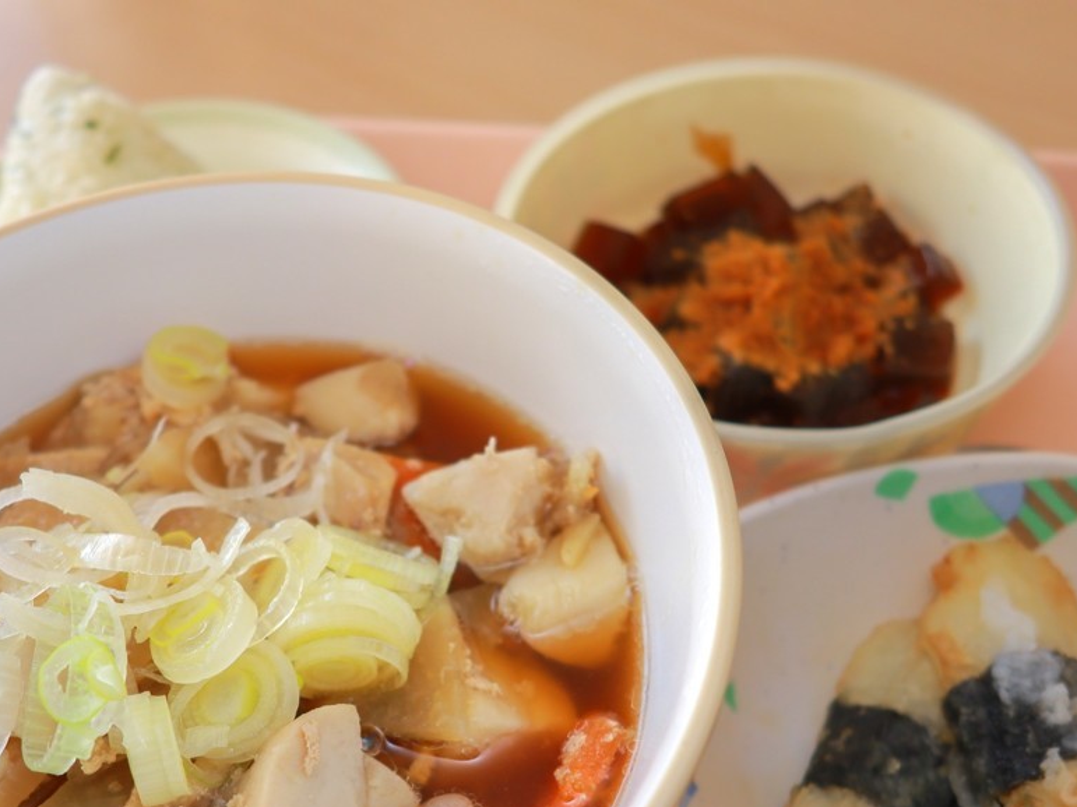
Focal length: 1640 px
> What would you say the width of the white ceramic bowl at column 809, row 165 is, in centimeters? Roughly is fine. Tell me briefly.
12 centimetres
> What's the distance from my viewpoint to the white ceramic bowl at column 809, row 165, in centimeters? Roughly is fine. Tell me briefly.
It's roughly 40 centimetres from the lens.
